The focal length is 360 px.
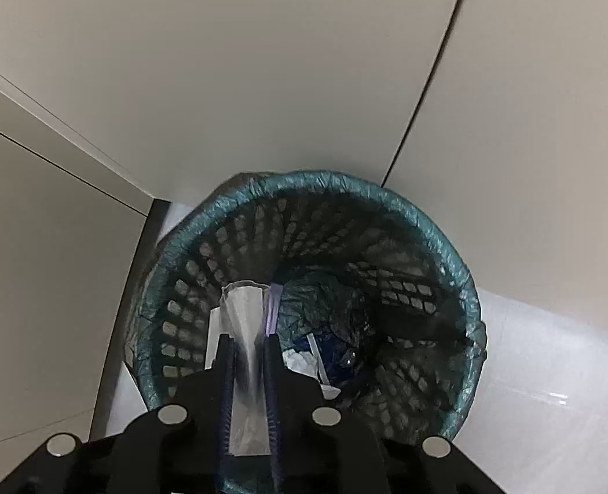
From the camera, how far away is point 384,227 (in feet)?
0.979

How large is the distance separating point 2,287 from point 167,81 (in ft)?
1.247

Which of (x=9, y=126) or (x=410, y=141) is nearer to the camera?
(x=410, y=141)

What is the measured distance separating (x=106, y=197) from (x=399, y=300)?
50.7 cm

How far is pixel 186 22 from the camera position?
0.161 metres

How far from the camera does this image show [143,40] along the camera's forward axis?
0.181 meters

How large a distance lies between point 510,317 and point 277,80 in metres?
0.730

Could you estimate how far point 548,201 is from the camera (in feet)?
0.753

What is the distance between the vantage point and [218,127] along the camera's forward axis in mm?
295

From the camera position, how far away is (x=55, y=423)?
1.755ft

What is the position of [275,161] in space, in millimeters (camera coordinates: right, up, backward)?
(-26, 83, -338)

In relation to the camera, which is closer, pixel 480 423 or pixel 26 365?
pixel 26 365

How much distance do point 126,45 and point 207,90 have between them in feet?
0.226

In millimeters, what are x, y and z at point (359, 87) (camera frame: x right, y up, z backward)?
(35, 91, -191)

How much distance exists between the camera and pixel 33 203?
0.388 m

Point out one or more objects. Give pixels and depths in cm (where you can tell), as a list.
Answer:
- teal plastic bag [308, 322]: 48.8 cm
- pale tiled floor [560, 374]

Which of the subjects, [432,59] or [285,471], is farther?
[432,59]

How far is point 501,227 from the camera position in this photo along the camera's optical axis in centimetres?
31.5
